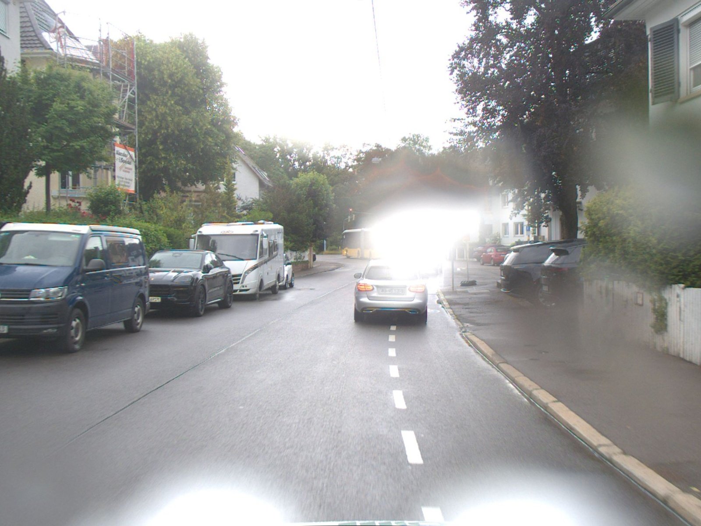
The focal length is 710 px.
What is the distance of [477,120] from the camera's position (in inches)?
843

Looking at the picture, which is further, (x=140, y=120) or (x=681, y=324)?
(x=140, y=120)

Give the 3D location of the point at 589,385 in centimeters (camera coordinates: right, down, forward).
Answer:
(277, 136, 817)

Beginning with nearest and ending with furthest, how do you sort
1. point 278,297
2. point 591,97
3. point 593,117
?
point 591,97
point 593,117
point 278,297

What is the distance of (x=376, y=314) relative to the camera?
16.7 m

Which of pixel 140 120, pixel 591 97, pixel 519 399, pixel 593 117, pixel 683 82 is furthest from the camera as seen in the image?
pixel 140 120

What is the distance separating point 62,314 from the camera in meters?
10.8

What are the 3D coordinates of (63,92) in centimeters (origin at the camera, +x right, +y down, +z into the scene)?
(-792, -449, 1961)

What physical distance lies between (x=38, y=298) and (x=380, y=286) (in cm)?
757

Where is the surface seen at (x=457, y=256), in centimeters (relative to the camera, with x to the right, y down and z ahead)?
(1174, -73, 7740)

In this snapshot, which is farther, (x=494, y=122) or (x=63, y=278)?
(x=494, y=122)

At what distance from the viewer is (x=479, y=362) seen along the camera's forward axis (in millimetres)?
10789

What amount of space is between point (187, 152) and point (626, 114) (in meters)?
27.8

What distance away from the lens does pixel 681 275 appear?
33.8 feet

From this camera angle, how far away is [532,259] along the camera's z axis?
785 inches

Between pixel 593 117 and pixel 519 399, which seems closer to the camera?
pixel 519 399

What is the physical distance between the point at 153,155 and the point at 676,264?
3504 centimetres

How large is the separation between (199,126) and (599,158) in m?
27.7

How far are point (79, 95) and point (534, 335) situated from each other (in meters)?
14.0

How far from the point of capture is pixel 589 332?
13507 mm

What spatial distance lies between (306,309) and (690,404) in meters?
14.2

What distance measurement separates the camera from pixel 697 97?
43.2 ft

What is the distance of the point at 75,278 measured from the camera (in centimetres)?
1119
